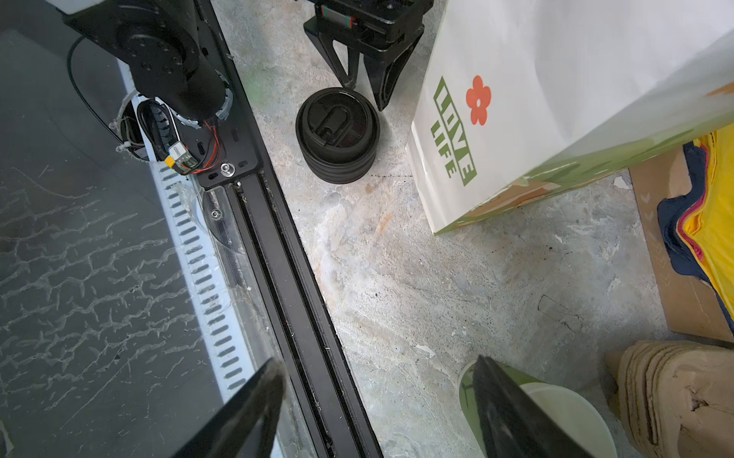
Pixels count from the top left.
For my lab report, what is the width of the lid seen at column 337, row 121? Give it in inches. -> roughly 3.5 inches
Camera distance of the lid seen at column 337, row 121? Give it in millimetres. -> roughly 272 millimetres
